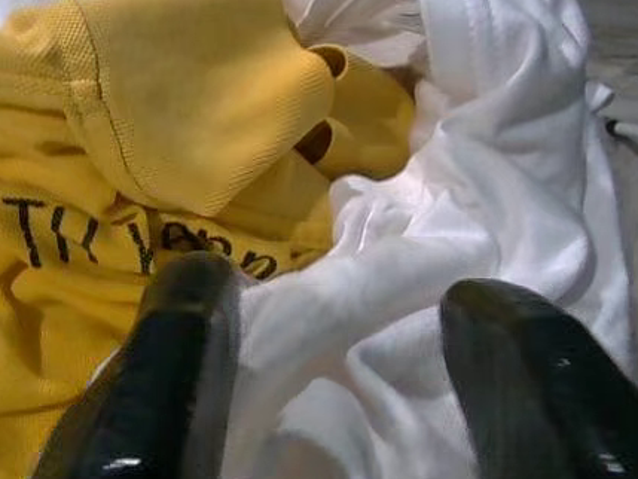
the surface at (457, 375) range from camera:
101mm
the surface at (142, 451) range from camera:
58mm
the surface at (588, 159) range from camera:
202mm
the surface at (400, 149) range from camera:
229mm
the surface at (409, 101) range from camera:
233mm
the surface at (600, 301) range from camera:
180mm
